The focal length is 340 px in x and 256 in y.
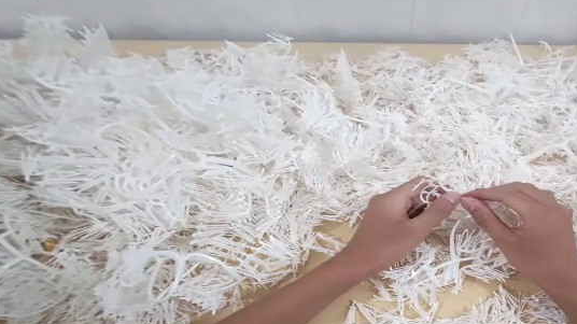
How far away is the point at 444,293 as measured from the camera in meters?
0.27

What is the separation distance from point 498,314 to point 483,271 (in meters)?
0.06

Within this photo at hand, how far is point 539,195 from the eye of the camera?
9.19 inches

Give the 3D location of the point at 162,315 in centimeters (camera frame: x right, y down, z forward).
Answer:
(-11.6, 18.5, 33.1)

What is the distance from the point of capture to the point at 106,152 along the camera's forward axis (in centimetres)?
34.3

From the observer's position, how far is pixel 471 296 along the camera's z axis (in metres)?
0.27

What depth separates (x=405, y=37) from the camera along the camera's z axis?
20.90 inches

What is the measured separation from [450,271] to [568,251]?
107mm

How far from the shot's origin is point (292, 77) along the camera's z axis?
16.57 inches

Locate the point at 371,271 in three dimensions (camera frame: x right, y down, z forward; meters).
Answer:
(0.062, 0.117, 0.265)

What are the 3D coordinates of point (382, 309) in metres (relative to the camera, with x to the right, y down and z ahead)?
(0.077, 0.177, 0.280)

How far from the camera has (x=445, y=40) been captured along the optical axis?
0.52 metres

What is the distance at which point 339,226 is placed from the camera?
0.35m

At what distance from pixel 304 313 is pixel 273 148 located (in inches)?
7.65

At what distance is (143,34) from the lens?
61.5 cm
